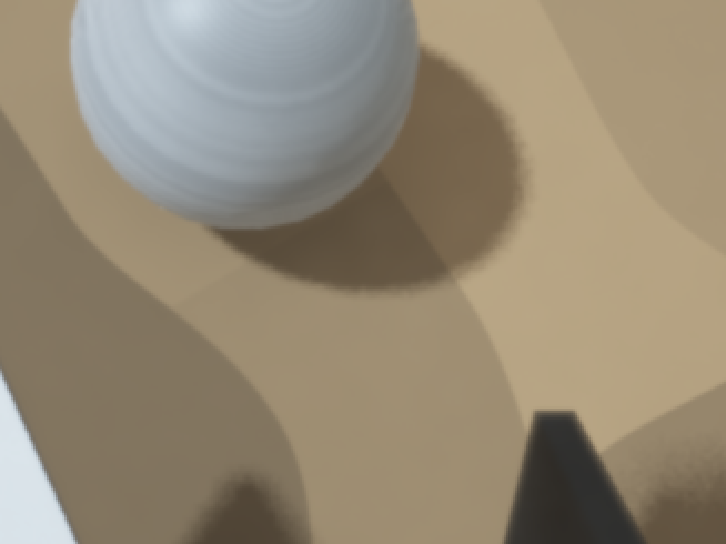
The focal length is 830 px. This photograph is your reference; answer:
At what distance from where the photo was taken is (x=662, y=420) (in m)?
0.134

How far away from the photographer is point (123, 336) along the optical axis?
0.113 meters

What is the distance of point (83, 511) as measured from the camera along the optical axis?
4.19 inches

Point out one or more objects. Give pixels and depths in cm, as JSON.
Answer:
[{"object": "ball", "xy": [245, 47], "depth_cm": 8.3}]

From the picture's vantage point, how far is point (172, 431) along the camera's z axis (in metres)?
0.112

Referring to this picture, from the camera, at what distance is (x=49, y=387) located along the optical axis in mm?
108
